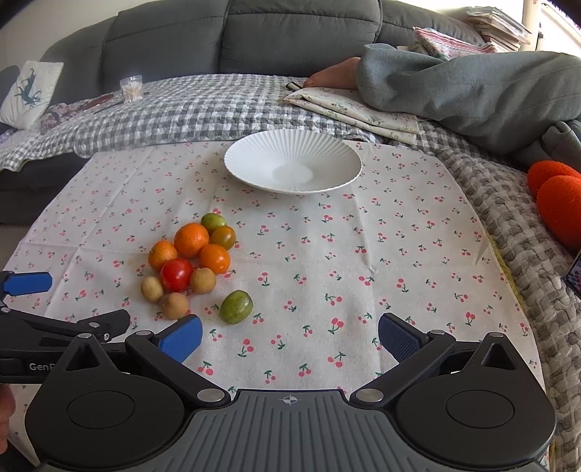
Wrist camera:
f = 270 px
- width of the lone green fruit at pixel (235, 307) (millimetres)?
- It measures about 36mm.
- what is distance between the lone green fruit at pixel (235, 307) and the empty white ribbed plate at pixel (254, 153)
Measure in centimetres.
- Close to 30.1cm.
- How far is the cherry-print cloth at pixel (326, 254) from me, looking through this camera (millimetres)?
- Depth: 323mm.
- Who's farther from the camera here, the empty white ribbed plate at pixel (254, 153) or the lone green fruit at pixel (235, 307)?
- The empty white ribbed plate is the more distant one.
